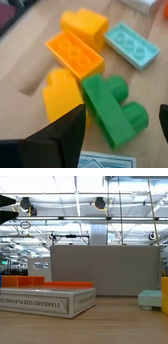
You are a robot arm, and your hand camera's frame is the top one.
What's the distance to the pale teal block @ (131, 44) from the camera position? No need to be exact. Approx. 0.17 m
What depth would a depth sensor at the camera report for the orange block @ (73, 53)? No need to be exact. Approx. 0.16 m
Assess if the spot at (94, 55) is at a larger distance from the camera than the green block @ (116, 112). Yes
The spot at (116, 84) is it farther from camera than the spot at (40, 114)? No
